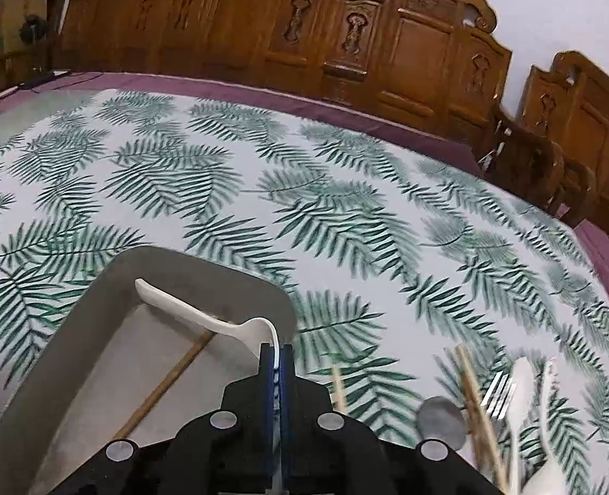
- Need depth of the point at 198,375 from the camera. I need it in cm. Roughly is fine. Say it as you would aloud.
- Nineteen centimetres
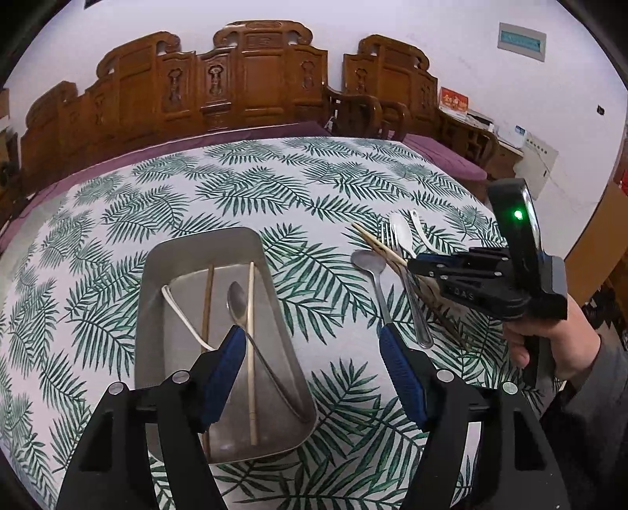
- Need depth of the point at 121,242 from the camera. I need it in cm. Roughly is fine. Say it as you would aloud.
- Twenty-nine centimetres
